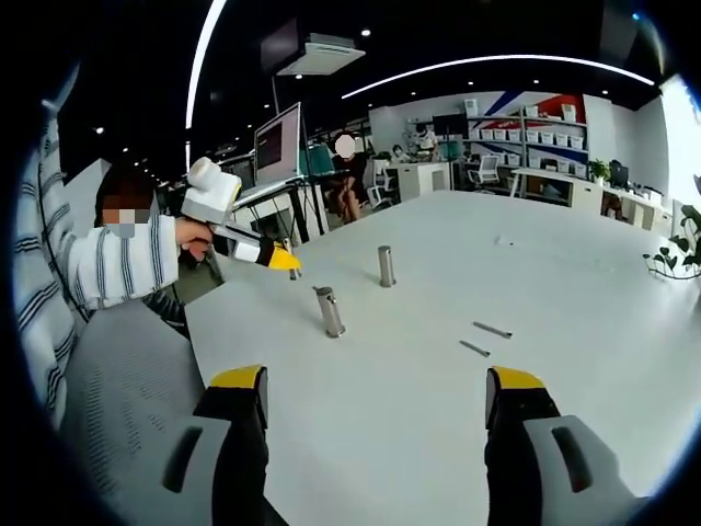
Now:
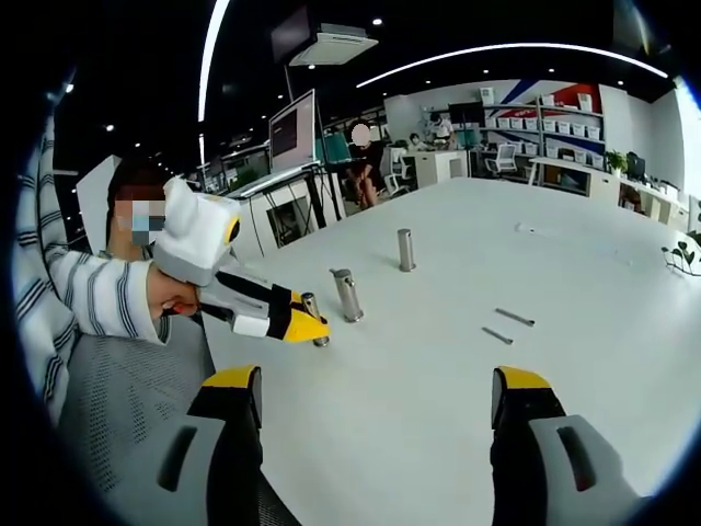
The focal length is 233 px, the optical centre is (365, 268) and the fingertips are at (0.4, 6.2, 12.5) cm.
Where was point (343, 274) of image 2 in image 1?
[325, 292]
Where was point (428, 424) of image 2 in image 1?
[411, 433]
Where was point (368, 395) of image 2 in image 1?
[352, 406]
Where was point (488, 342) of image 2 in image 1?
[466, 355]
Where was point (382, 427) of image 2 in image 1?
[367, 437]
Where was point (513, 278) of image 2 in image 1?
[491, 292]
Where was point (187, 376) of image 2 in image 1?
[178, 389]
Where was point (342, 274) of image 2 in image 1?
[324, 292]
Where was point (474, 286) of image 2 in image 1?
[453, 301]
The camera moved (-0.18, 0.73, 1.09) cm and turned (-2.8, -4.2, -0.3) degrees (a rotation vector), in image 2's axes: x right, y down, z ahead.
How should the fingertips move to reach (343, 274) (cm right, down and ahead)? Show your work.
Same point in image 1: (325, 292)
Lens distortion: small
Without the rotation = (325, 292) rotated by (2.8, 4.2, 0.3) degrees = (342, 280)
Shift in y = 280 − 274 = 6 px, too small to triangulate
Depth ≈ 25.6 cm
Right of the camera = (x − centre x) × depth / focal length = (343 − 365) × 25.6 / 233 = -2.4 cm
Down from the camera = (y − centre y) × depth / focal length = (274 − 268) × 25.6 / 233 = 0.7 cm
Offset = (right, down, depth) − fingertips = (-2.4, 0.7, 25.6) − (0.4, 6.2, 12.5) = (-2.8, -5.5, 13.1) cm
Would the fingertips close on that exact spot? no
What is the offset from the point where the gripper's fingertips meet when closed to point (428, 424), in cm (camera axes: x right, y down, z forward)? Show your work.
Same point in image 1: (411, 433)
Lens distortion: too large to triangulate
Depth ≈ 15.1 cm
Right of the camera ≈ 5.1 cm
Down from the camera ≈ 12.5 cm
Offset = (right, down, depth) − fingertips = (5.1, 12.5, 15.1) − (0.4, 6.2, 12.5) = (4.7, 6.3, 2.6) cm
Would the fingertips close on that exact spot? no
